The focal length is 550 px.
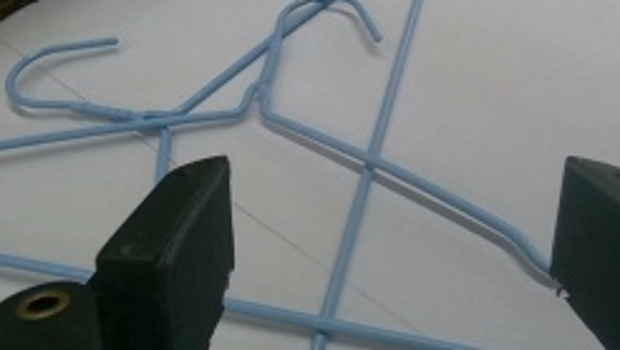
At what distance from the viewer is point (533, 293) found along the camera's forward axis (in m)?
0.190

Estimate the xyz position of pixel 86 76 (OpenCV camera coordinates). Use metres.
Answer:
(-0.119, -0.053, 0.301)

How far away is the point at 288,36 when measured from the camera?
30.6 centimetres

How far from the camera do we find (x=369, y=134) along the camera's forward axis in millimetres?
251

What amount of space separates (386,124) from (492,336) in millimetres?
108

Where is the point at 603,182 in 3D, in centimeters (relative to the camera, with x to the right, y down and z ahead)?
(4.7, 0.1, 8.6)

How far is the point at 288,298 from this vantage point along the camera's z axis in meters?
0.201

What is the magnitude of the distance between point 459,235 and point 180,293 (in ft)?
0.513

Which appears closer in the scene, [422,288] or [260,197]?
[422,288]

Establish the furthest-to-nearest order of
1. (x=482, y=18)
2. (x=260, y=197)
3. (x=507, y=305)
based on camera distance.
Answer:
(x=482, y=18)
(x=260, y=197)
(x=507, y=305)

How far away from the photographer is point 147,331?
7.0 cm

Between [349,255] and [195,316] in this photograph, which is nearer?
[195,316]

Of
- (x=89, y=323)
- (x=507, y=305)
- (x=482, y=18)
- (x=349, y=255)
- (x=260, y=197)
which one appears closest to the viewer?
(x=89, y=323)

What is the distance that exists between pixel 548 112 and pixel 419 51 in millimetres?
74

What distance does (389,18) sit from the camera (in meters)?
0.307

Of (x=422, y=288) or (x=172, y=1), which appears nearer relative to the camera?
(x=422, y=288)

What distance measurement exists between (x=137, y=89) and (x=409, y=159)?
0.147 metres

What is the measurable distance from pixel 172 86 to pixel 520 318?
201 mm

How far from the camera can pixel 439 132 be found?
24.6cm

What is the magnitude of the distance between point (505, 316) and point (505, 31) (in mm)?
166

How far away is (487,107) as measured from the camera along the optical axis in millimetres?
253

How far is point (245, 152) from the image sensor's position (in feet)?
0.825

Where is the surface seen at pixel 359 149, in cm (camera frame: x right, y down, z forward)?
(2.2, -1.1, 24.0)
